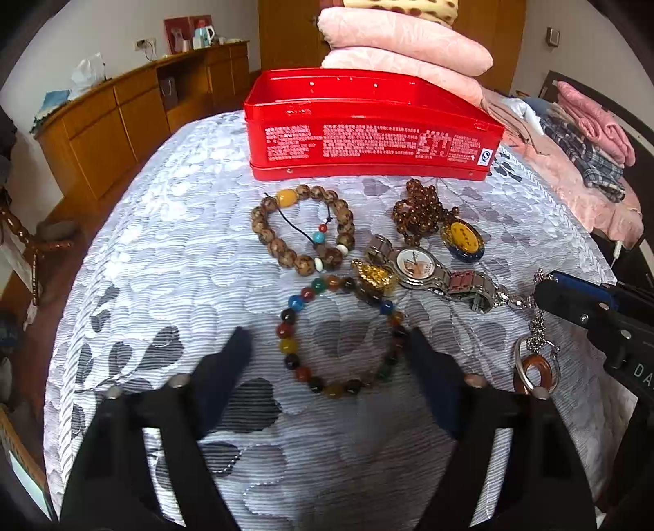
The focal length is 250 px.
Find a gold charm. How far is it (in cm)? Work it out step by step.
Pixel: (375, 275)
Edge pixels: (357, 271), (396, 283)
Span in pixels = sqrt((396 - 357)^2 + (283 - 271)^2) = 41 px
Physical span ≈ 2.3 cm
Depth = focal length * physical span / span in pixels = 250 * 2.3 / 41 = 14.0 cm
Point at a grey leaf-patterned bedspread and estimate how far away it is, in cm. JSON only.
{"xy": [175, 270], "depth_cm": 14.1}
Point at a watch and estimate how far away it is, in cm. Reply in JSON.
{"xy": [416, 268], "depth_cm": 14.0}
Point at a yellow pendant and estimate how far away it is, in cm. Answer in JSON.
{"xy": [287, 198], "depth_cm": 17.4}
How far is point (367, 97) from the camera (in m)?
0.334
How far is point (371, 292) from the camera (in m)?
0.134
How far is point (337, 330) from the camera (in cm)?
12.3
